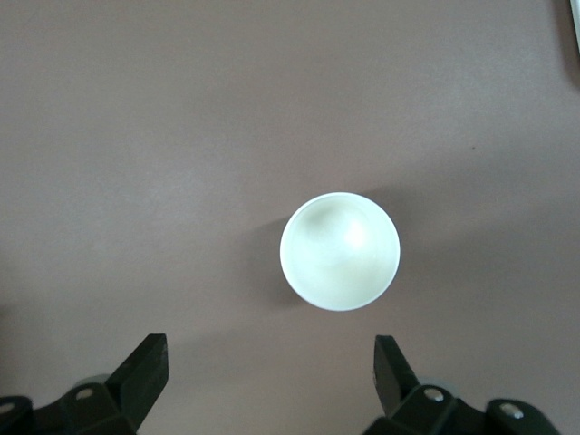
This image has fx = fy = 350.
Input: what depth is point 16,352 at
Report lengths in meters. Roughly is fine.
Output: The camera sees point 16,352 at a depth of 0.33 meters.
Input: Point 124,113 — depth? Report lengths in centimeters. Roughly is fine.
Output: Relative to the camera, point 124,113 sits at a depth of 31 centimeters.
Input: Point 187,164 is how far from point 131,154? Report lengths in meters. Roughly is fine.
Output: A string stretched from point 131,154 to point 187,164 would measure 0.05 meters.
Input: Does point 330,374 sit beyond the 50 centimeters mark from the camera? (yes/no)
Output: No
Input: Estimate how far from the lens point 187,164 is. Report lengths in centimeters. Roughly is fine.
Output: From the viewpoint of this photo, point 187,164 is 31 centimeters away.
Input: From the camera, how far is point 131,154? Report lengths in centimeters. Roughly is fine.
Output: In this image, the depth of point 131,154 is roughly 31 centimeters.
